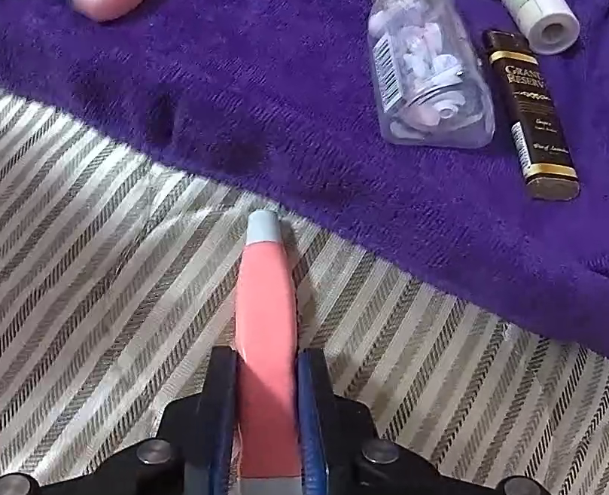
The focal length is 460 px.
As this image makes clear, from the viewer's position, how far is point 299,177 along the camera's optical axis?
121mm

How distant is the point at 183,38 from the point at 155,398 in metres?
0.134

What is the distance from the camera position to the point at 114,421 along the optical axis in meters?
0.115

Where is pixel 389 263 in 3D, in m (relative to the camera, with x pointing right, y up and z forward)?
(0.026, -0.005, 0.141)

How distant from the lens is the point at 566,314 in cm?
10.9

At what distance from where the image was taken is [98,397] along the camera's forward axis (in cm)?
11.7

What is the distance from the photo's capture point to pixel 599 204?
13.3 centimetres

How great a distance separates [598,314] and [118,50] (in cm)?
15.4

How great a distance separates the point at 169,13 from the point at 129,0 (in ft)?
0.061

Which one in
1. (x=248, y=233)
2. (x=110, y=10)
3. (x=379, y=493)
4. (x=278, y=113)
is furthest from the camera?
(x=110, y=10)

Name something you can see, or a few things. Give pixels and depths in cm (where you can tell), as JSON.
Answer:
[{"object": "dark brown slim box", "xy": [533, 109], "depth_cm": 15.5}, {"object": "clear bottle", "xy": [428, 66]}, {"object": "smooth pink tube", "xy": [267, 336], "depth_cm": 11.8}, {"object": "fluffy purple towel", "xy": [254, 50], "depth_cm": 16.6}, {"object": "small white roll", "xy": [540, 10], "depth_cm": 16.4}]

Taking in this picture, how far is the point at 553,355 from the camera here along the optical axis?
133 mm

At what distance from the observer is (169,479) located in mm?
71

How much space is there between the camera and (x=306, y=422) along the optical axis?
8.9cm

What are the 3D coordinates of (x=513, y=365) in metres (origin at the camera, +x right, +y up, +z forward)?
(0.066, -0.037, 0.131)

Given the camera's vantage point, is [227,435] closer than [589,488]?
Yes

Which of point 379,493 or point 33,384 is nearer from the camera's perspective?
point 379,493

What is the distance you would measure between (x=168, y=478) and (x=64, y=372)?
67 millimetres
